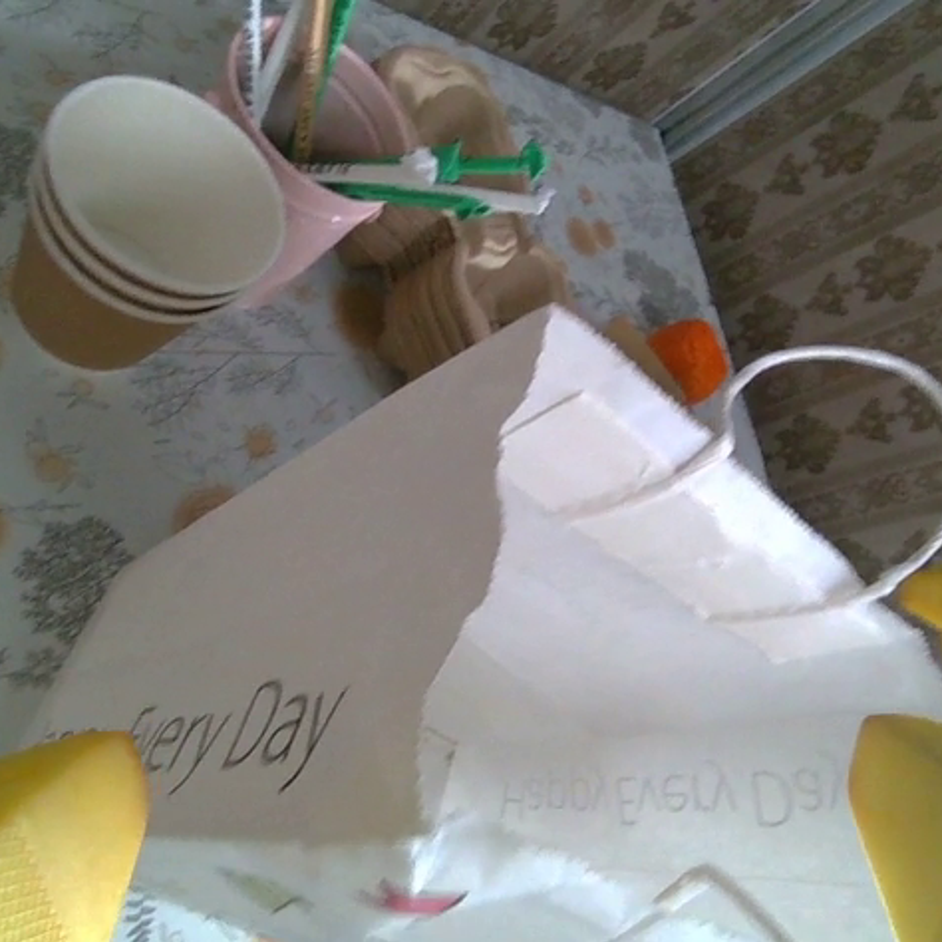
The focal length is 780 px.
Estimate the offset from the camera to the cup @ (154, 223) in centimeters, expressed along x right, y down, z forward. [-14.9, -11.5, 34.9]
